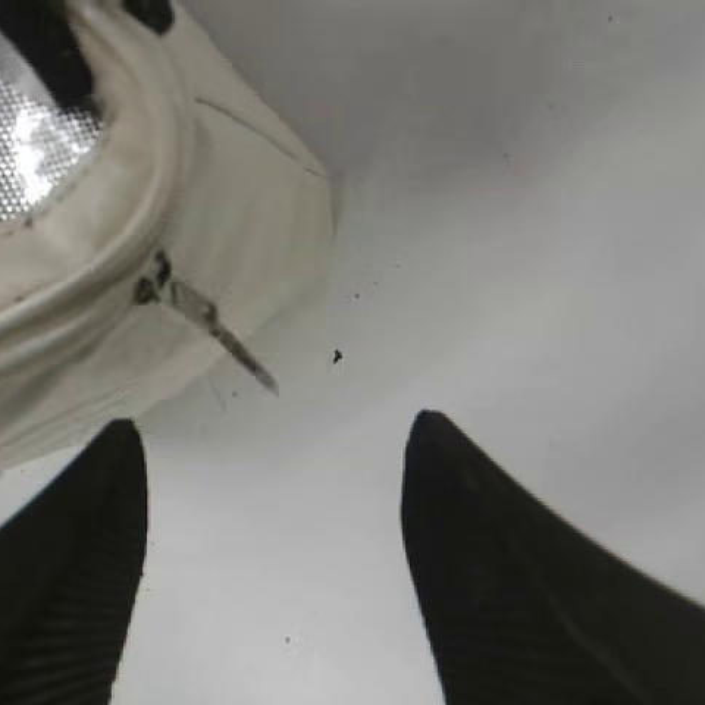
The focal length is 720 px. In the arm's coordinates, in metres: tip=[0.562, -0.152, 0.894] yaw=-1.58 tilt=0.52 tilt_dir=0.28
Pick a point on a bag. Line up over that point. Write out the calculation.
Bag: at (55, 191)
Going straight down, the gripper lands at: (325, 428)
Gap right in the image ≈ -0.032 m
Gap up in the image ≈ 0.047 m
Image right, in the arm's axes = (cos(yaw), sin(yaw)) = (cos(-1.58), sin(-1.58)) = (-0.009, -1.000)
Image up, in the arm's axes = (-sin(yaw), cos(yaw)) = (1.000, -0.009)
Move = gap right × image right + gap up × image up = -0.032 × (-0.009, -1.000) + 0.047 × (1.000, -0.009) = (0.047, 0.032) m
Goal = tip + move = (0.562, -0.152) + (0.047, 0.032) = (0.609, -0.120) m
Length of the move = √(0.047² + 0.032²) = 0.057 m
Already lined up (within 0.02 m)? 0.057 ≥ 0.02, so no
